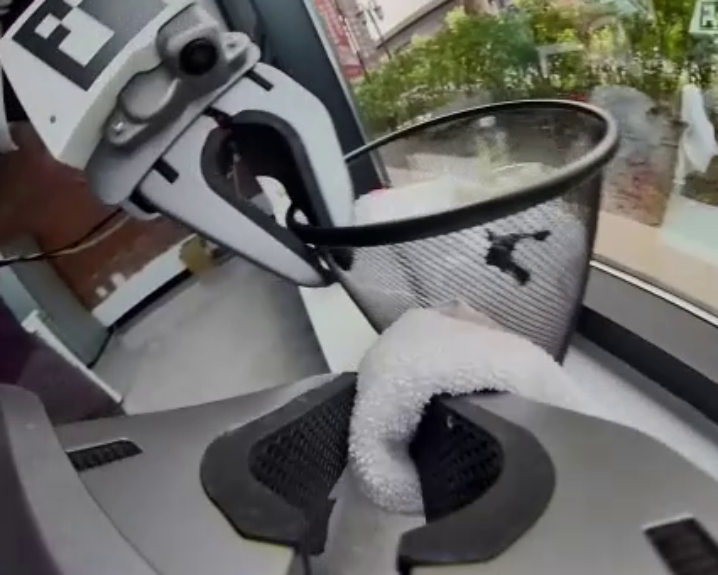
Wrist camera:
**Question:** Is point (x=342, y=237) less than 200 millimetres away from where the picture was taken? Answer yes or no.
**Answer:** yes

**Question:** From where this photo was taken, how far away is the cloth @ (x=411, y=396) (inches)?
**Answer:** about 3.5 inches

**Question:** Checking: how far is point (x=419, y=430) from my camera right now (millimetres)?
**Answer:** about 93 millimetres

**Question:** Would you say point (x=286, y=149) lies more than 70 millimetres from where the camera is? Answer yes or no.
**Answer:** yes

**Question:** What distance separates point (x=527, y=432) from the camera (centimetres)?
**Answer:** about 6.0 centimetres

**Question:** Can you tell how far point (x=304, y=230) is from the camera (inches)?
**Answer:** about 4.6 inches

